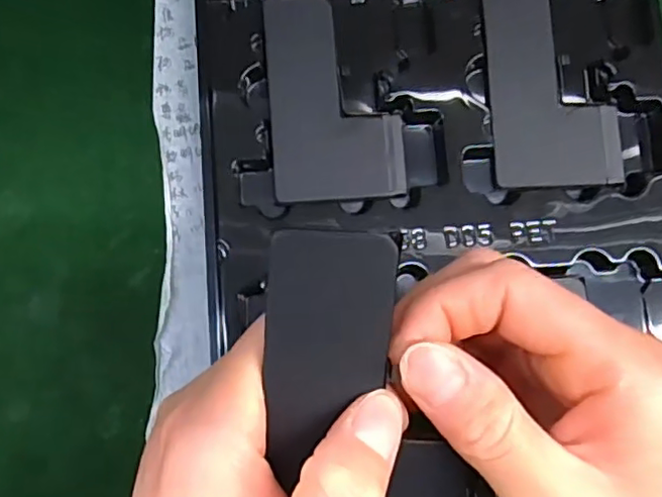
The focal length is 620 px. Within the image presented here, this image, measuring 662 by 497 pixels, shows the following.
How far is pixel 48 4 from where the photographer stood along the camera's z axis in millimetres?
317

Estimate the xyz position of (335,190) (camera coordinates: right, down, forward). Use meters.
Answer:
(0.002, -0.026, 0.277)

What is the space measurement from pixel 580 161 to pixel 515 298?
147 millimetres

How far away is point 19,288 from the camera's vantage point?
0.30 meters

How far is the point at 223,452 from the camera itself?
0.498 ft

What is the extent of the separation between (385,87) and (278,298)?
15.8 cm

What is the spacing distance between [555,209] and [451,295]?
132mm

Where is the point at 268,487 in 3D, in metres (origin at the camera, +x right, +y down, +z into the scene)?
(-0.016, 0.061, 0.158)

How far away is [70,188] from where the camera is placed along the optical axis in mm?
308

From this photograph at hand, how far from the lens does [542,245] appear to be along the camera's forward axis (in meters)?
0.27

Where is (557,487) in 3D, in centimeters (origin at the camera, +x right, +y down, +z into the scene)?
(5.6, 5.9, 15.5)

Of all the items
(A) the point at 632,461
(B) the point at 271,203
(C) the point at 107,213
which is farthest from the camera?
(C) the point at 107,213

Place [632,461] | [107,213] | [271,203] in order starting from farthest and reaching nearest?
[107,213], [271,203], [632,461]

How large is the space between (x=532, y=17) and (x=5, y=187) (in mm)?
269

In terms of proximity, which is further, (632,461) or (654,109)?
(654,109)

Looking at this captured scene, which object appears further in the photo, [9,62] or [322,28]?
[9,62]

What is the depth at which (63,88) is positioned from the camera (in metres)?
0.31

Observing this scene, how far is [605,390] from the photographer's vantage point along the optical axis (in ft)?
0.51

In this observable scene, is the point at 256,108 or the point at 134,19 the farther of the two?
the point at 134,19

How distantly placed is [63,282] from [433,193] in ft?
0.60

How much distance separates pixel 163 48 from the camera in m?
0.32

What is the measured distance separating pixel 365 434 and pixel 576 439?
55mm

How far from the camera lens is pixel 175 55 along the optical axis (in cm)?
31.7
